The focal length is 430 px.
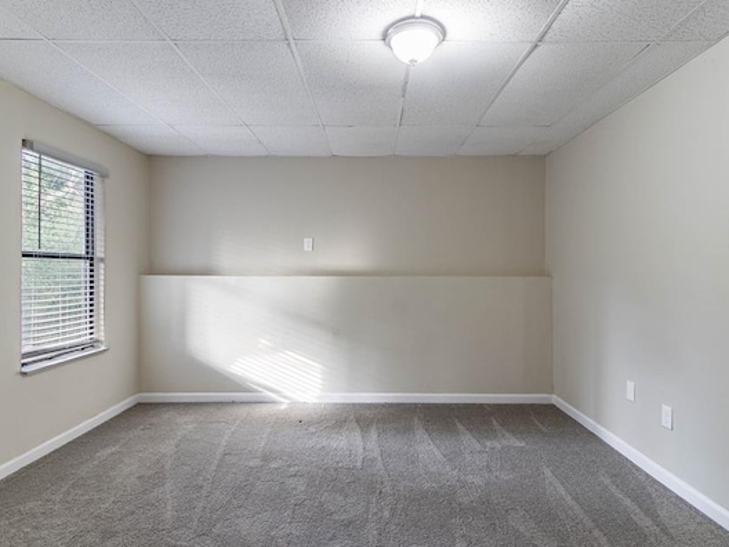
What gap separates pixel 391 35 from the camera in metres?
1.98

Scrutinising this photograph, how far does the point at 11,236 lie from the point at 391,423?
282 cm

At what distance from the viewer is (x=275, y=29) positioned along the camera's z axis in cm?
201

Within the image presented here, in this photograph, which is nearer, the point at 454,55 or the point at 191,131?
the point at 454,55

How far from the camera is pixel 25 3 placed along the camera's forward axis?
1.88 metres

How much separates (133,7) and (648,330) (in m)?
3.16

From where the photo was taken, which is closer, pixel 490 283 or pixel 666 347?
pixel 666 347

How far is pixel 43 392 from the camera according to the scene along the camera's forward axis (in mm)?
2926

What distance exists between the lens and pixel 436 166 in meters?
4.13

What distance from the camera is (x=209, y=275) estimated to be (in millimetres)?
4211

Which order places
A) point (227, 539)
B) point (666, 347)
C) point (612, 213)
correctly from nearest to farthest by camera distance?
point (227, 539), point (666, 347), point (612, 213)

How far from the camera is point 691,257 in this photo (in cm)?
219

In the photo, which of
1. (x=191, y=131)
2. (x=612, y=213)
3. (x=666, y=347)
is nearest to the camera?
(x=666, y=347)

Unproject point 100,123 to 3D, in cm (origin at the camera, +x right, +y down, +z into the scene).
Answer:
(-198, -112, 335)

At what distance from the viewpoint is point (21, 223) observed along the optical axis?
9.07 ft

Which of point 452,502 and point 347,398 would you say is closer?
point 452,502

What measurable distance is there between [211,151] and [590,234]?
334 centimetres

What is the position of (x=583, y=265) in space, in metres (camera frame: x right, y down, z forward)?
(1.75, -0.06, 3.34)

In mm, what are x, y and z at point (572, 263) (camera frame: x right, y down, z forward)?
(1747, -87, 3517)

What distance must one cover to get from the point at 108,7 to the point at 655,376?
336 cm

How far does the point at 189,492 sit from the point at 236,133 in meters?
2.57

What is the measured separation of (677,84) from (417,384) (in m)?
2.95

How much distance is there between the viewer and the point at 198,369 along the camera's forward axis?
13.5 ft
